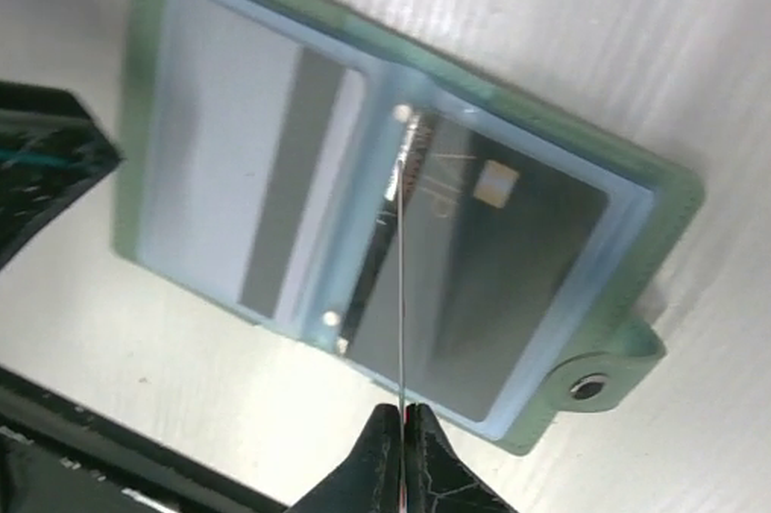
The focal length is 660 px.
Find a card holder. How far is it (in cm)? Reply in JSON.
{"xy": [293, 113], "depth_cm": 17.8}
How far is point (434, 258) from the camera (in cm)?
18.8
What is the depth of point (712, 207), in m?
0.17
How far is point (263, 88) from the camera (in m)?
0.18
